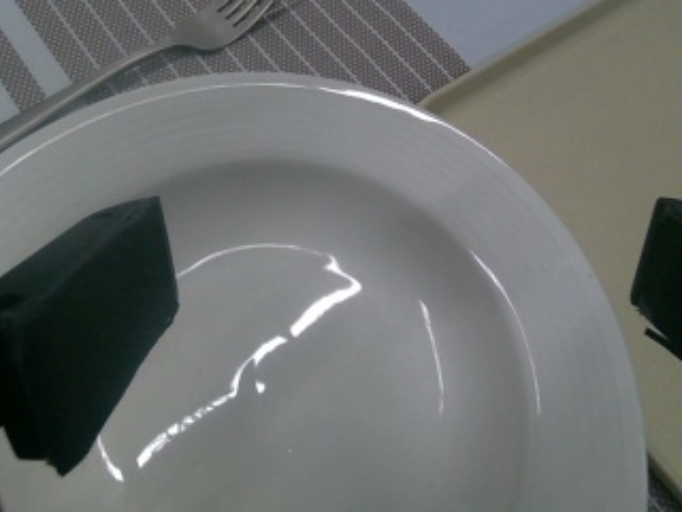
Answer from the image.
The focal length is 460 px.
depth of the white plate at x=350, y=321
Approximately 15.9 cm
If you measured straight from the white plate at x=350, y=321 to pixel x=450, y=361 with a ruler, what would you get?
Approximately 3.6 cm
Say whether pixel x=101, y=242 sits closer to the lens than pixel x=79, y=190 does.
Yes
